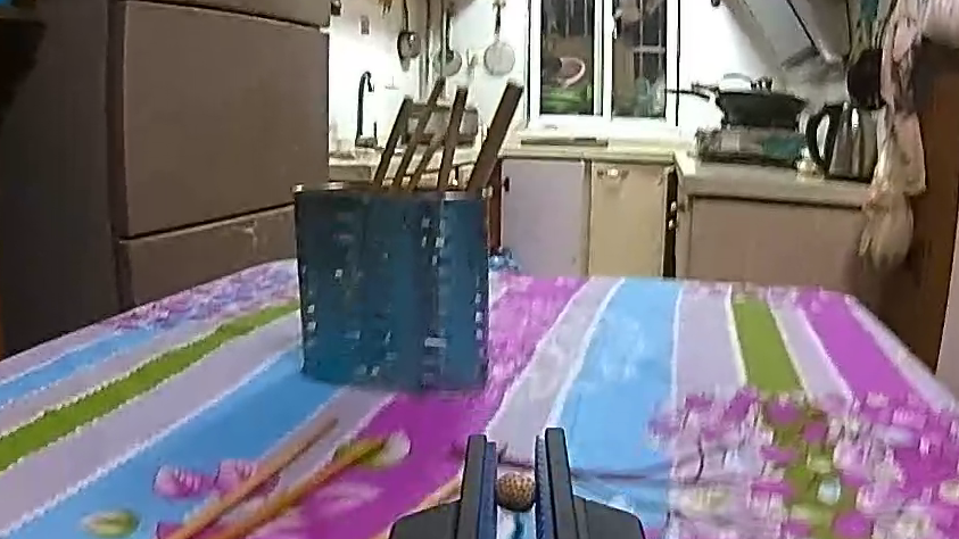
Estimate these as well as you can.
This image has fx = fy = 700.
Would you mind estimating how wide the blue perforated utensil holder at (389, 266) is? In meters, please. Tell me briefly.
The blue perforated utensil holder at (389, 266) has a width of 0.139 m.
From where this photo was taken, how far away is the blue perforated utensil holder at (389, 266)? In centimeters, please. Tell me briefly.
The blue perforated utensil holder at (389, 266) lies at roughly 47.4 cm from the camera.
